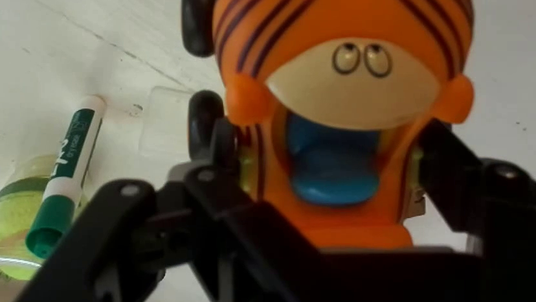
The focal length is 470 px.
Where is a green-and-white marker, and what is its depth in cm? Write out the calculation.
Location: (63, 189)
Endpoints: (53, 171), (83, 182)
Span in the image = sqrt((83 - 53)^2 + (182 - 171)^2) = 32 px
True span: about 1.6 cm
Depth = focal length * true span / span in the image = 470 * 1.6 / 32 = 23.5 cm
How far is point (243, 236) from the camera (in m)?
0.091
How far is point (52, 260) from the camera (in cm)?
9.1
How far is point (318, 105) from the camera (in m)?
0.124
